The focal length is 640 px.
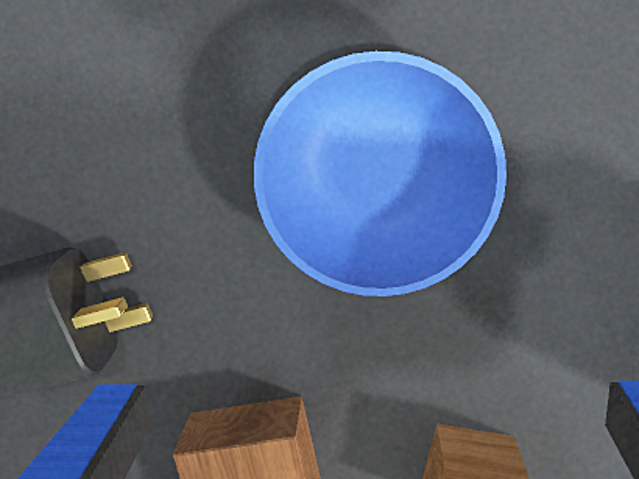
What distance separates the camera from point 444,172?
230 mm

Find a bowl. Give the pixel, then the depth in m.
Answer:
(379, 173), 0.234 m

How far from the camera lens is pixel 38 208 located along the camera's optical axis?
0.826 ft

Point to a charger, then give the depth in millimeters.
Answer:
(41,320), 231 millimeters

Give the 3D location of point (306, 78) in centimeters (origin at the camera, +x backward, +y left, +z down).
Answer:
(-20.1, 0.4, -5.1)

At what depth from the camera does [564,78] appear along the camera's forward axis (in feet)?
0.725

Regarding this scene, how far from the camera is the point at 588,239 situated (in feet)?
0.792

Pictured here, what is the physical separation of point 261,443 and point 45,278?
0.098 meters

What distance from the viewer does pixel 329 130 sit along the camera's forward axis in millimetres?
229

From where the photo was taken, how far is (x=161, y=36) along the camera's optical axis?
22.6cm

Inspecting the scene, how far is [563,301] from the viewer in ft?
0.824

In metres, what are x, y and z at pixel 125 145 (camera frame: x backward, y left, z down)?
(-0.241, 0.071, -0.035)

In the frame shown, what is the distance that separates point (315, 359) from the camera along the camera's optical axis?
0.267m
